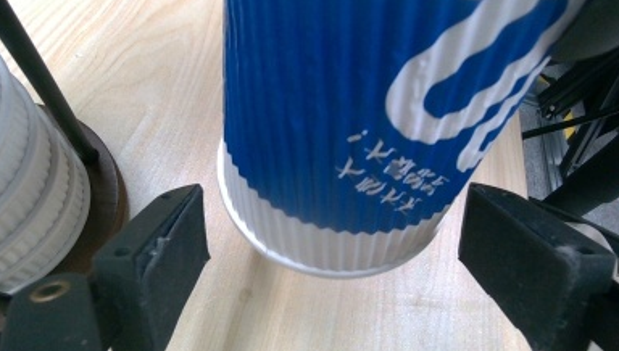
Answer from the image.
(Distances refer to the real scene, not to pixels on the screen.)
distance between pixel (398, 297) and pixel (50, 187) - 152mm.
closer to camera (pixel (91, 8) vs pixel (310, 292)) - Pixel (310, 292).
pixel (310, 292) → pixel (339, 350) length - 28mm.
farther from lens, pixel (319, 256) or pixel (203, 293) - Pixel (203, 293).
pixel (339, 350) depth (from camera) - 152mm.
